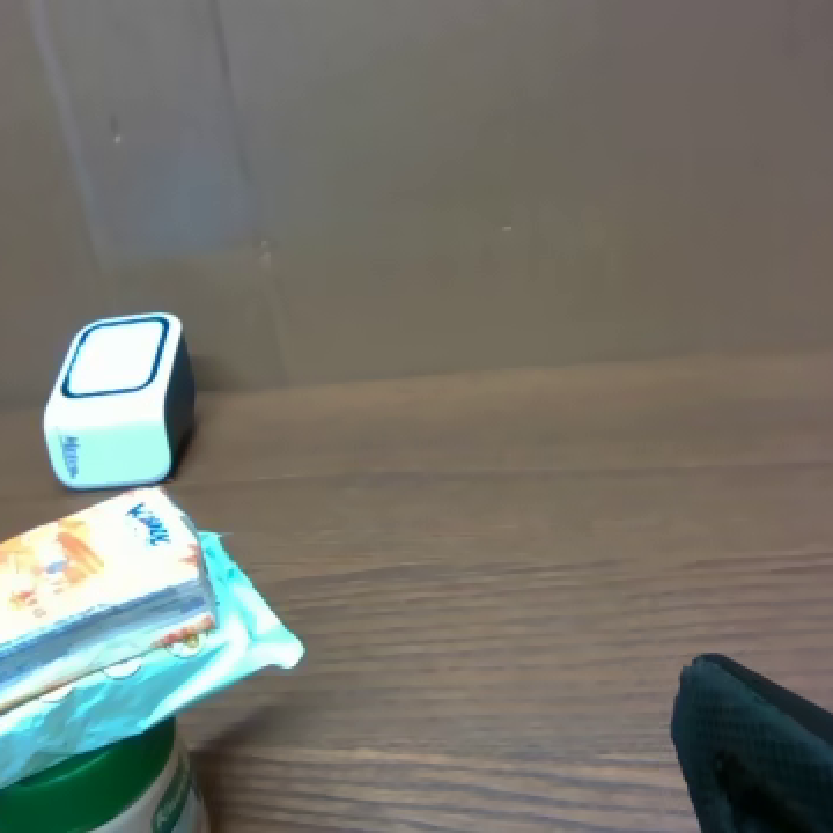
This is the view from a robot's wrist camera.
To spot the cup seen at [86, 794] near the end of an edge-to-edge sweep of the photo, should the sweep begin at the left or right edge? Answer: right
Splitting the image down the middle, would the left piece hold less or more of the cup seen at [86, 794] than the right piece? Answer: more
